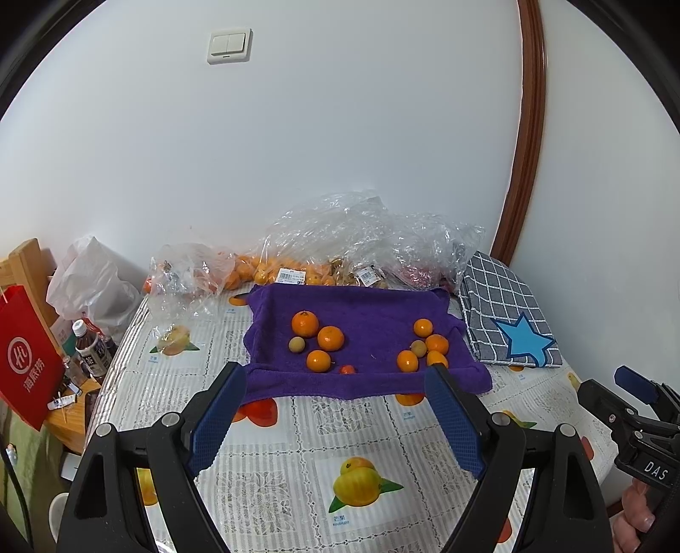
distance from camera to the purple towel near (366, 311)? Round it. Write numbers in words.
forty-nine centimetres
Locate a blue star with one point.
(525, 338)
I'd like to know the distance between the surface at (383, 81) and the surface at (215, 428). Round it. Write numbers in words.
sixty-four centimetres
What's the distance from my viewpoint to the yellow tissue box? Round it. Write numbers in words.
can't see any yellow tissue box
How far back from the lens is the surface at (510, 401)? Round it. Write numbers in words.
thirty-three centimetres
